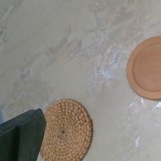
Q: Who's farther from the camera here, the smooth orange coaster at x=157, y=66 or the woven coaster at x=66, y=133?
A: woven coaster
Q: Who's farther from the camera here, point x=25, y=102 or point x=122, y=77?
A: point x=25, y=102
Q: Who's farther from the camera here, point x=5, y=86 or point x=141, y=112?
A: point x=5, y=86
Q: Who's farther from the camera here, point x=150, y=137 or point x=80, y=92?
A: point x=80, y=92
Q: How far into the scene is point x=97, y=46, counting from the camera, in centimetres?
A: 41.4
